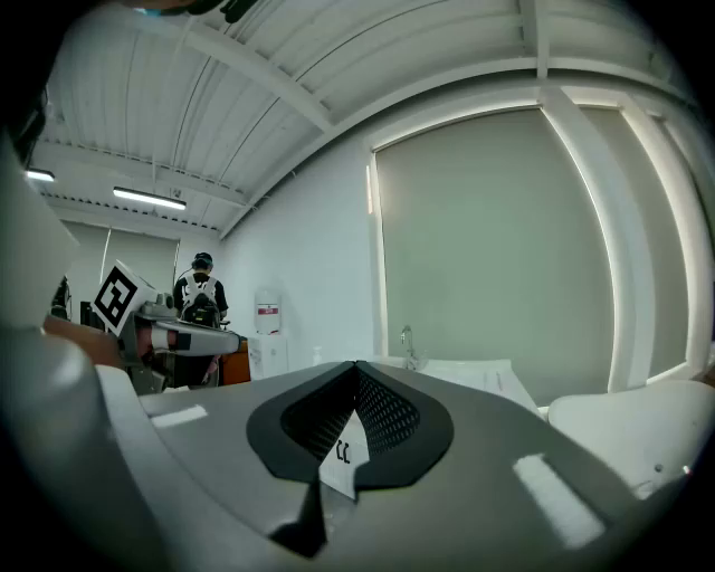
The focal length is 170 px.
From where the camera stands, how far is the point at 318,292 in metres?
1.32

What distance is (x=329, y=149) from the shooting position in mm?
1476

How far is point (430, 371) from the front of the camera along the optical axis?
0.78 metres

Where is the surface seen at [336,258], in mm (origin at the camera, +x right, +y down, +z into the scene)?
(-172, -165, 1251)

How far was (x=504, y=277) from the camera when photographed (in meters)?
0.79

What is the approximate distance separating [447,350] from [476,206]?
914mm

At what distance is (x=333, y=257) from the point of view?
127.2 centimetres

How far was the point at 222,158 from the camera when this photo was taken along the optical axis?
143.5 centimetres

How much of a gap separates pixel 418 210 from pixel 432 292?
57.3cm

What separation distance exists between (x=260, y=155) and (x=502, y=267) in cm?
253.1

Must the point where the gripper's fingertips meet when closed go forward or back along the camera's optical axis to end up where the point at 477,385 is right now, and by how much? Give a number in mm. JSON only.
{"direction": "forward", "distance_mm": 465}

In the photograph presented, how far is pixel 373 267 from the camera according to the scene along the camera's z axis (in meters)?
1.12

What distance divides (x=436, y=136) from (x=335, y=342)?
1.78 metres

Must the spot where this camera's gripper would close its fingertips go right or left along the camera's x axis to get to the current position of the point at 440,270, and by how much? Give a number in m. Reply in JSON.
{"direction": "right", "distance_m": 0.509}

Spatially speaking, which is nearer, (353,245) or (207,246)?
(353,245)

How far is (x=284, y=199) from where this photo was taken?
1.83m

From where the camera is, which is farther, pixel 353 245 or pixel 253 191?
pixel 253 191

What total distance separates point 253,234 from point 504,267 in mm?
2912

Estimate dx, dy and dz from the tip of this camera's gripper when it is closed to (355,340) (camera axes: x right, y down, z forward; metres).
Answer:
(-0.019, 0.344, 0.981)

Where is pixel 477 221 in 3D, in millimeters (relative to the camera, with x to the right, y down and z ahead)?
(721, -361, 882)

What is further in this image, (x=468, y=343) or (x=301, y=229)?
(x=301, y=229)

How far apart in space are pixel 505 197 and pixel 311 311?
1616mm

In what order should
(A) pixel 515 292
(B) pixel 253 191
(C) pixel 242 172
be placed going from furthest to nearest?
(B) pixel 253 191 → (C) pixel 242 172 → (A) pixel 515 292

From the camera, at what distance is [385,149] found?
4.222ft

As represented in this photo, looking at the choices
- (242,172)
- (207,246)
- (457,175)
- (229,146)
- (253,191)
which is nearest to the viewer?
(457,175)

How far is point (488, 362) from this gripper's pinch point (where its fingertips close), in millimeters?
940

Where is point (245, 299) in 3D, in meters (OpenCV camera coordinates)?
(-1.676, 0.284, 2.189)
